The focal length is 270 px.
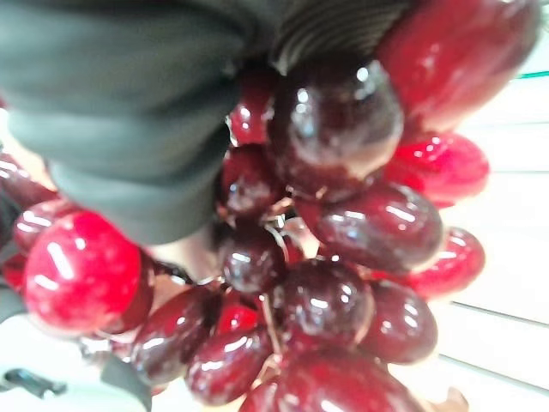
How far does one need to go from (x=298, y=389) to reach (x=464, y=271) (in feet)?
0.232

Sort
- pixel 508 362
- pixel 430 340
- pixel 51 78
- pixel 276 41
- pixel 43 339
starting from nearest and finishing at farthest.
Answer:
pixel 51 78 → pixel 276 41 → pixel 430 340 → pixel 43 339 → pixel 508 362

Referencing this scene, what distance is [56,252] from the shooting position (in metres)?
0.071

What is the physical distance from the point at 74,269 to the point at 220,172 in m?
0.047

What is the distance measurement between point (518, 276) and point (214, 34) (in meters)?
0.445

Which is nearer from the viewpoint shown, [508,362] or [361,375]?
[361,375]

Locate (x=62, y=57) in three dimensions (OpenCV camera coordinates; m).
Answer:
(-0.026, -0.021, 0.036)

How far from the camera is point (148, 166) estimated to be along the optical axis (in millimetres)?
50

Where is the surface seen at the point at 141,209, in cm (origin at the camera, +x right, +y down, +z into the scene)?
(-2.5, -0.2, 5.8)

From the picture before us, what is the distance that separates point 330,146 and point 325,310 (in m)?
0.043

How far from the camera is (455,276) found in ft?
0.311

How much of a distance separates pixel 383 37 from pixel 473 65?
19 millimetres

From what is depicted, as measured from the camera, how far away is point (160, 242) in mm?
69

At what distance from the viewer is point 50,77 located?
38 mm

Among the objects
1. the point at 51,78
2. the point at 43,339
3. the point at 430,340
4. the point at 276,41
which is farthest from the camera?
the point at 43,339

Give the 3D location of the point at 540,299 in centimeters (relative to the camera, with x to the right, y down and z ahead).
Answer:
(32.0, 9.2, 30.6)

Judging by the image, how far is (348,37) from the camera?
6.2 centimetres

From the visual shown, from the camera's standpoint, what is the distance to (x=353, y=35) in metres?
0.062

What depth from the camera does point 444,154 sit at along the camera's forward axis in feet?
0.274

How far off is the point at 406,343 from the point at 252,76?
9.2 centimetres

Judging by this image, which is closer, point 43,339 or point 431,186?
point 431,186

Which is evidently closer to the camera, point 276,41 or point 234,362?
point 276,41

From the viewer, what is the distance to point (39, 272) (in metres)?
0.071
